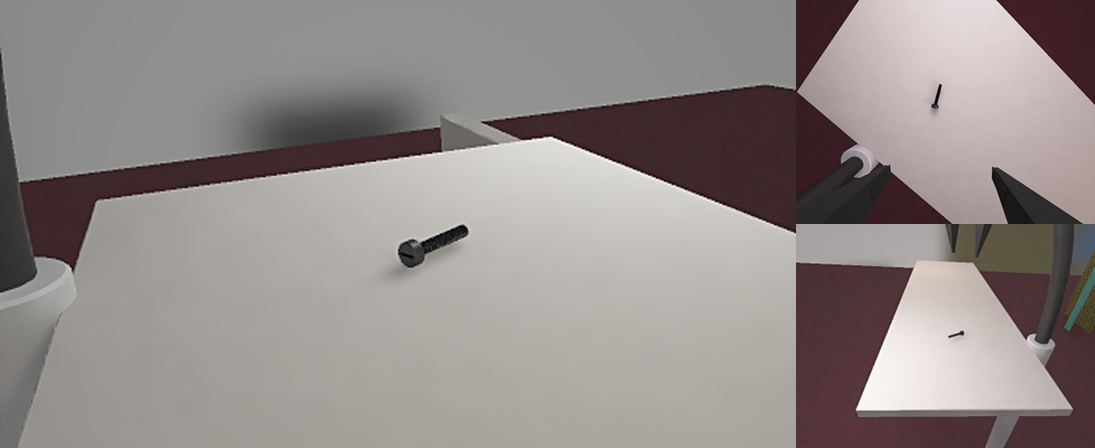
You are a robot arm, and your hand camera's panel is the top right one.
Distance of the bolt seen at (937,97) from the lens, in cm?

37.1 cm.

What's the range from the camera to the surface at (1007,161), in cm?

40.4 cm.

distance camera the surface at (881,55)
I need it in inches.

14.6 in.

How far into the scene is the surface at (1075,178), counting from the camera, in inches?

15.8 in.

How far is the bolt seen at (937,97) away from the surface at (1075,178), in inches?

17.1 in.

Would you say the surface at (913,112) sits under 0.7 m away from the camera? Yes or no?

Yes.

